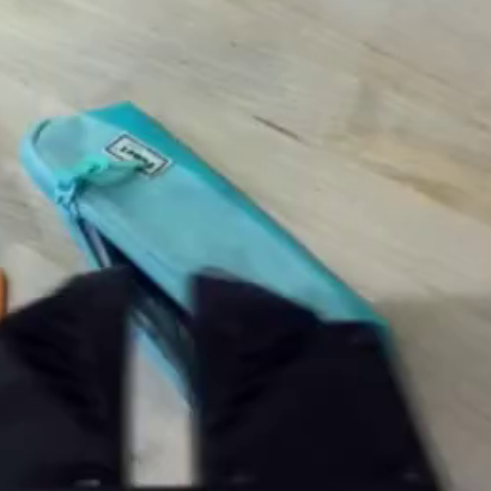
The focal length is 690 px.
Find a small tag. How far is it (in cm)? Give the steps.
Pixel: (127, 148)
Edges: (113, 141), (162, 170)
Size in the image = sqrt((162 - 113)^2 + (170 - 141)^2) = 57 px
True size: about 3.1 cm
Depth = focal length * true size / size in the image = 690 * 3.1 / 57 = 37.5 cm
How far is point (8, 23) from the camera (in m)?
0.46
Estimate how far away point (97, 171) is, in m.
0.34
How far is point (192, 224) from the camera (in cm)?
33.8
